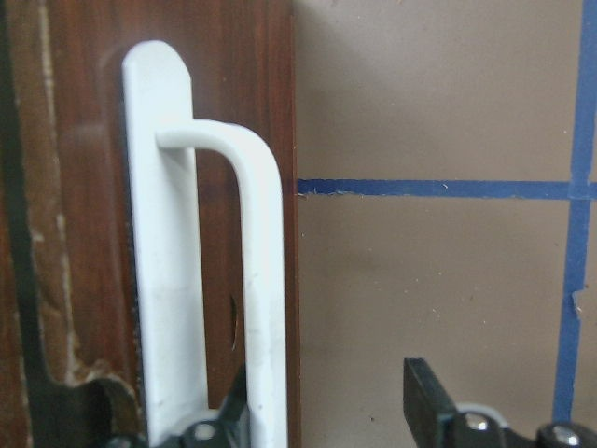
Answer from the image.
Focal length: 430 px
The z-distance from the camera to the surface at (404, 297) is 268 millimeters.
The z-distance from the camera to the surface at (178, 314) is 137 millimeters.
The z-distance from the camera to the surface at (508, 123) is 237 millimeters.
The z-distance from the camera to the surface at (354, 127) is 265 millimeters.
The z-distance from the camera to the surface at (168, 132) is 124 millimeters.
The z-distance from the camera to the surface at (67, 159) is 106 millimeters.
